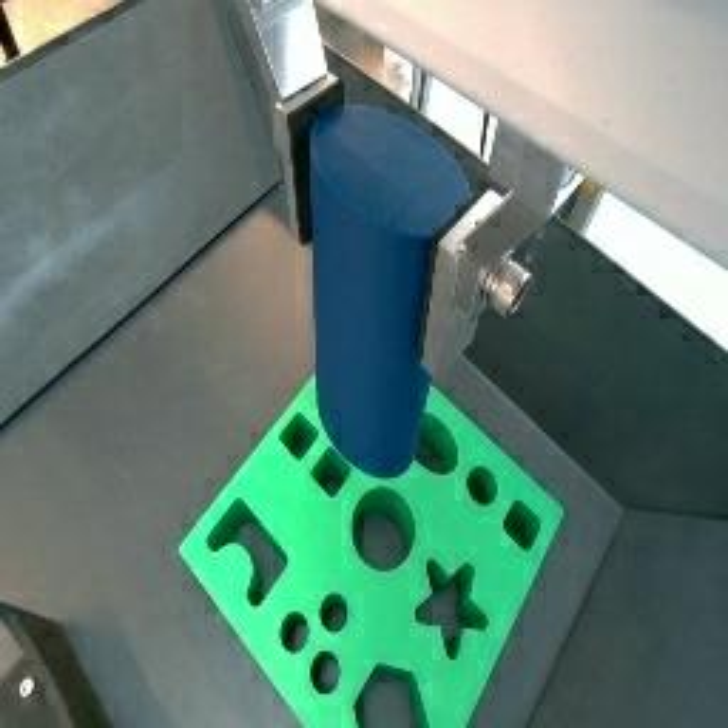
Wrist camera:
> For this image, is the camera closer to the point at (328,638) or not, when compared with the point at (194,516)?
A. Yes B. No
A
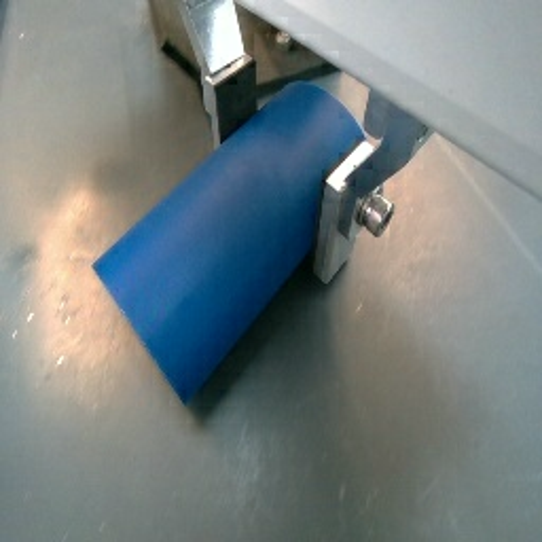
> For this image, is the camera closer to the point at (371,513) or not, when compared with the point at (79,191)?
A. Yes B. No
A
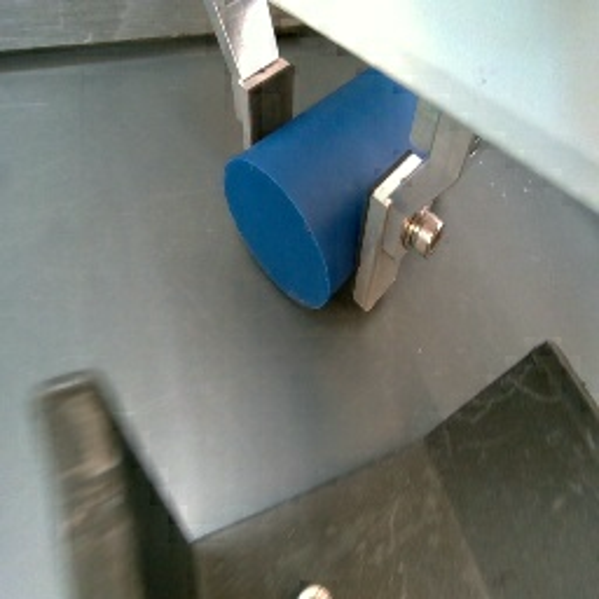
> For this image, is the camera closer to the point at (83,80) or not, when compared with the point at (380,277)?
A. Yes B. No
B
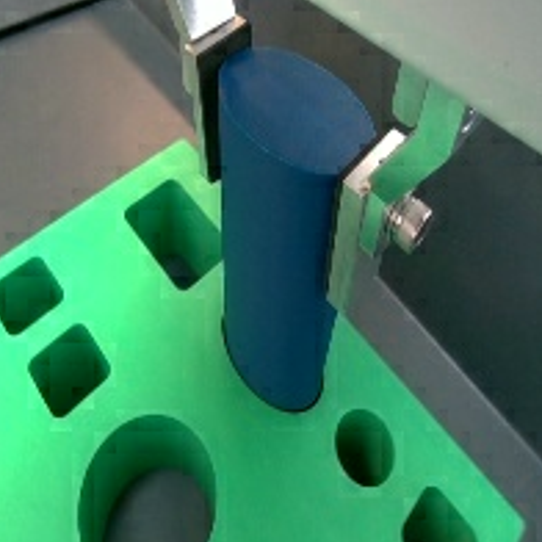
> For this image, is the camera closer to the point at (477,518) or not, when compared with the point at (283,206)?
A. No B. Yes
A
